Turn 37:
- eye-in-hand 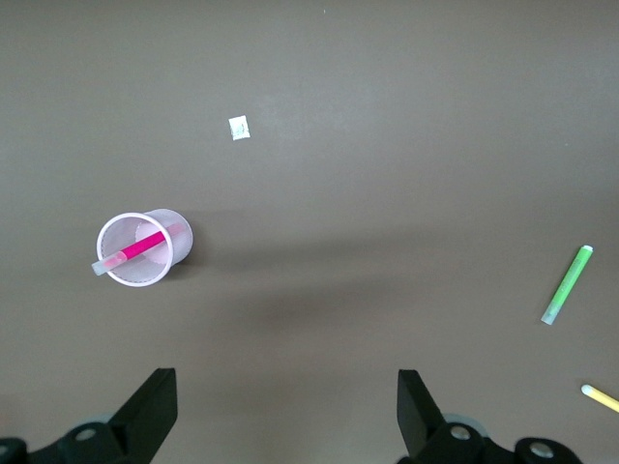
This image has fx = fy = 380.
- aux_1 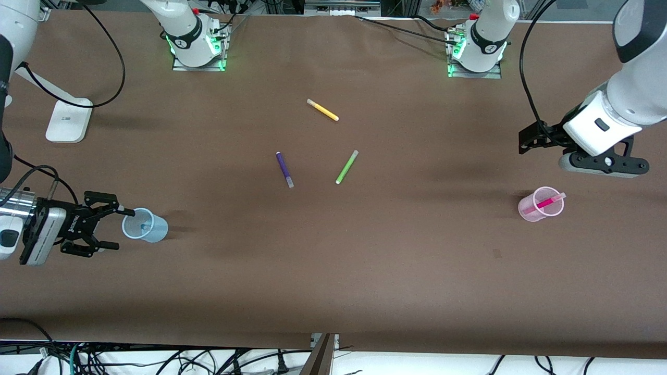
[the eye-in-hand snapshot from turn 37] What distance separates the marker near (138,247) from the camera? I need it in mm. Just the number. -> 462
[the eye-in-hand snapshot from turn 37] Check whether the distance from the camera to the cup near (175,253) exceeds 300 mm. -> yes
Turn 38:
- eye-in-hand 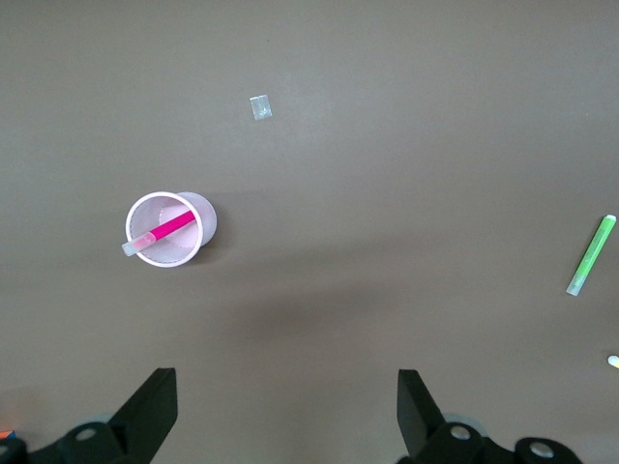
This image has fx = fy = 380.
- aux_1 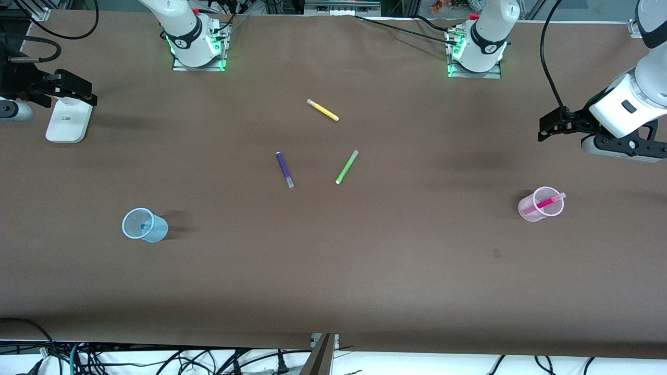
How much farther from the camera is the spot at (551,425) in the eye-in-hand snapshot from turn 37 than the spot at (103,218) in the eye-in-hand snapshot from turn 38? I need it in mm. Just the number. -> 83
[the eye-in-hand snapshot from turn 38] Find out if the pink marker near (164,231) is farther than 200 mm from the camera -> yes
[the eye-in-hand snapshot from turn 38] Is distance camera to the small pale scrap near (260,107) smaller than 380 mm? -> no
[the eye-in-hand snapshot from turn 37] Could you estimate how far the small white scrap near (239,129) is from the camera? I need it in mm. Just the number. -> 514
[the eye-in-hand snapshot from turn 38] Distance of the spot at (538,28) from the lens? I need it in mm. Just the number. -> 506
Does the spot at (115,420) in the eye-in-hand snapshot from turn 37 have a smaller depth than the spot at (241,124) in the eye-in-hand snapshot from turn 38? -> yes
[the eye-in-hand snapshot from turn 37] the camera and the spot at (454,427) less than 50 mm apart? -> no
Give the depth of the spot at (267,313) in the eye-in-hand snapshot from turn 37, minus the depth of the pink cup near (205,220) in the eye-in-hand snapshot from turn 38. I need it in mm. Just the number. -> 87
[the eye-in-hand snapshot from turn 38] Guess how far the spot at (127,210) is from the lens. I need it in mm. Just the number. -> 528
